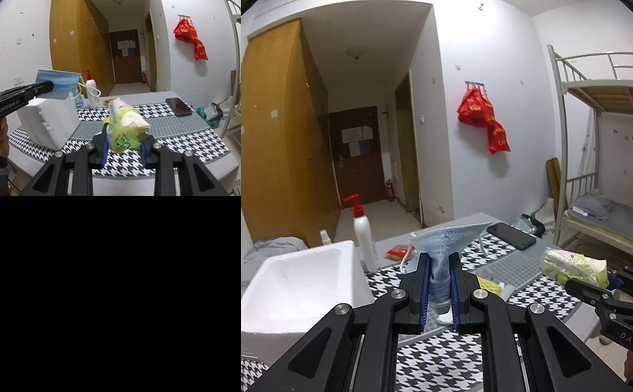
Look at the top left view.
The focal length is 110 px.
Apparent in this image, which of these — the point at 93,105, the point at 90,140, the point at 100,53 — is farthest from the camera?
the point at 100,53

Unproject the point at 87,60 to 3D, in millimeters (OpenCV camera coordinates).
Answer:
(-581, -661, 1732)

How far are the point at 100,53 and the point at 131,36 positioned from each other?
1.798m

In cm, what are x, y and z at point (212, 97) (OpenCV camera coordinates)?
(154.8, -1.0, 128.8)

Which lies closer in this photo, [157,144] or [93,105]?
[157,144]

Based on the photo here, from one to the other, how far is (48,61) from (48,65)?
7.1 cm

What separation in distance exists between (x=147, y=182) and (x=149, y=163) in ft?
0.546

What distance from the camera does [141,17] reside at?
2788 millimetres

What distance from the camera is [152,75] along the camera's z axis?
2.790 metres

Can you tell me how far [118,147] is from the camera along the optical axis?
0.264ft

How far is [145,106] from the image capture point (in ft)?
1.608

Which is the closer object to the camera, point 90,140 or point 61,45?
point 90,140

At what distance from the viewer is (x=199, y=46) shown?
99.7 centimetres

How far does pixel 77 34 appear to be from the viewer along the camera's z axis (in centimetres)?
131.0

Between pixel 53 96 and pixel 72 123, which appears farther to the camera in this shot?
pixel 72 123

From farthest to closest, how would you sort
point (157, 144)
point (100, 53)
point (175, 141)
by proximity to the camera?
point (100, 53) → point (175, 141) → point (157, 144)

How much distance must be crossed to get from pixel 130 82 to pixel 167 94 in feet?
11.597

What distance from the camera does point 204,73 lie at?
1187 mm

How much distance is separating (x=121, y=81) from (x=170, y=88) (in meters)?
2.858

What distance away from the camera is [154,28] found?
168.2 centimetres

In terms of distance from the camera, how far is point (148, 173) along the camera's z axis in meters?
0.184

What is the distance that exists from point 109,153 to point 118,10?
362.9 centimetres

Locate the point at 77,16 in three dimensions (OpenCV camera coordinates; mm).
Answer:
(-694, -1283, 1202)
